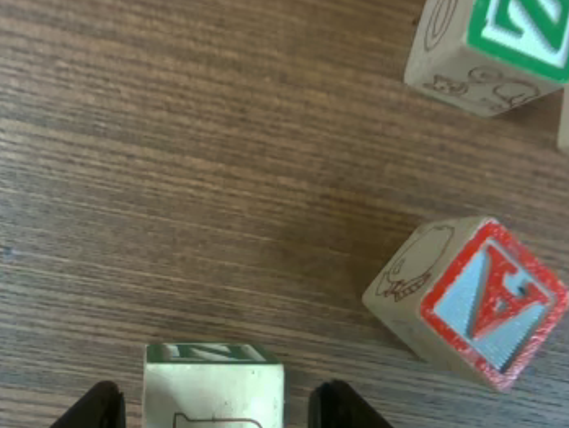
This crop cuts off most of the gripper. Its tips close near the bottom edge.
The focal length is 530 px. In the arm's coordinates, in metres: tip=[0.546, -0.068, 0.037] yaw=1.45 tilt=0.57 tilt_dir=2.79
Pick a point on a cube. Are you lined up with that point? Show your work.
Cube: pixel (212, 399)
Spot straight below the gripper: (211, 390)
Gap right in the image ≈ 0.000 m
Gap up in the image ≈ -0.002 m
Image right, in the arm's axes = (cos(yaw), sin(yaw)) = (cos(1.45), sin(1.45)) = (0.121, 0.993)
Image up, in the arm's axes = (-sin(yaw), cos(yaw)) = (-0.993, 0.121)
Move = gap right * image right + gap up * image up = 0.000 * (0.121, 0.993) + (-0.002) * (-0.993, 0.121) = (0.002, 0.000) m
Goal = tip + move = (0.546, -0.068) + (0.002, 0.000) = (0.548, -0.068) m
Length of the move = sqrt(0.002^2 + 0.000^2) = 0.002 m
Lined up (within 0.02 m)? 0.002 < 0.02, so yes
